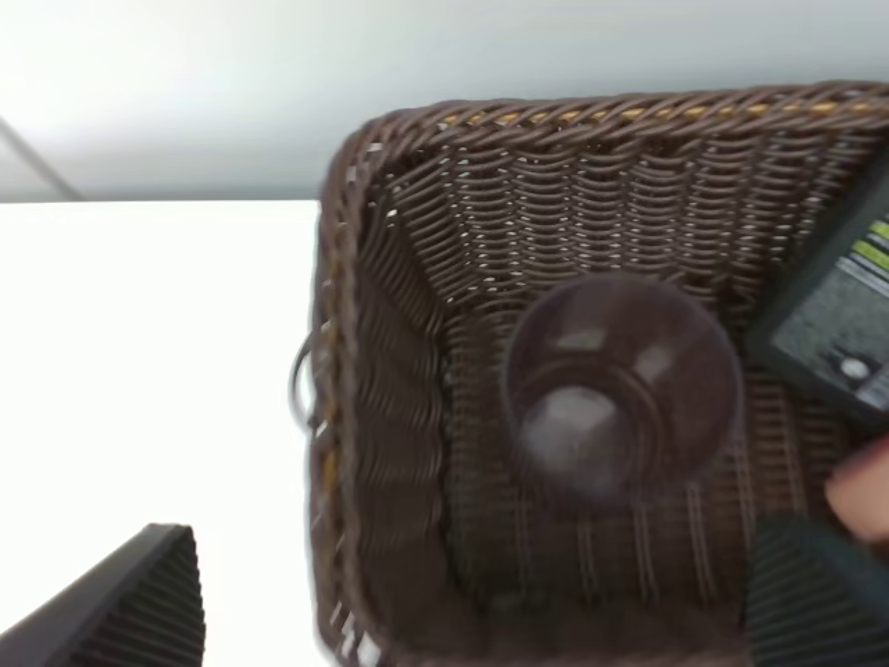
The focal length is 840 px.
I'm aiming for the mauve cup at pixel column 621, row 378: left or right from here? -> right
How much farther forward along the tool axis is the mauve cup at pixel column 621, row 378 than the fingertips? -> about 7.3 in
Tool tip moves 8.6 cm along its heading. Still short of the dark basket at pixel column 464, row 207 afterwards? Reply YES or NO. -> YES
